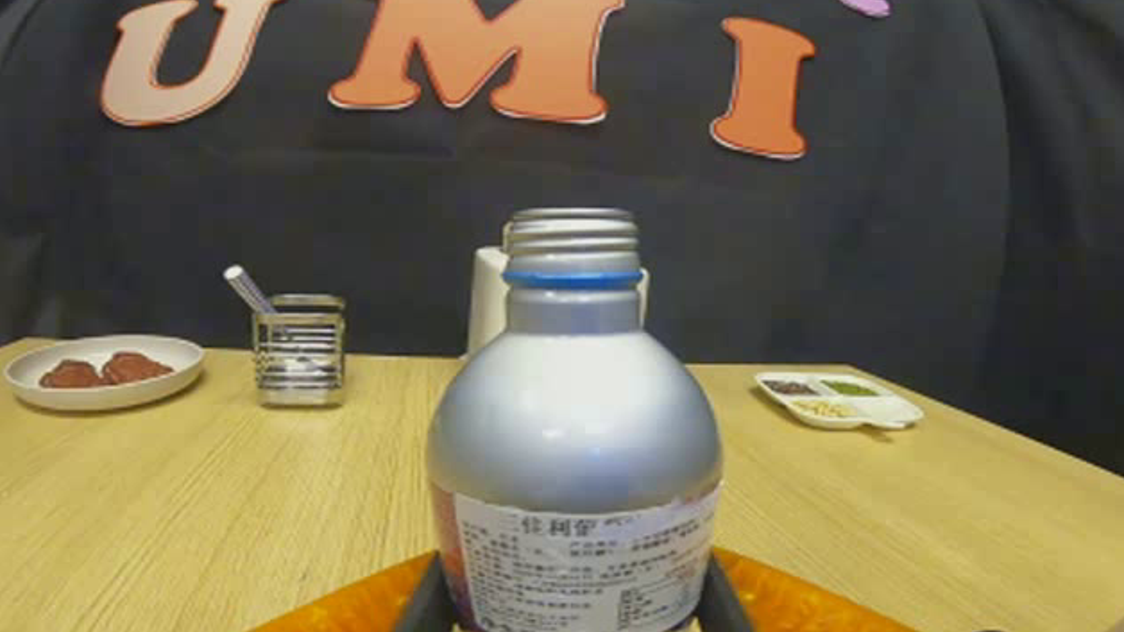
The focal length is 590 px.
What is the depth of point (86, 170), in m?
0.684
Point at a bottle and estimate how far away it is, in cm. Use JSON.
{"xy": [579, 455], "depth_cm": 10.1}
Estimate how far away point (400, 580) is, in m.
0.127
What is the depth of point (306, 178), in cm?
75.4
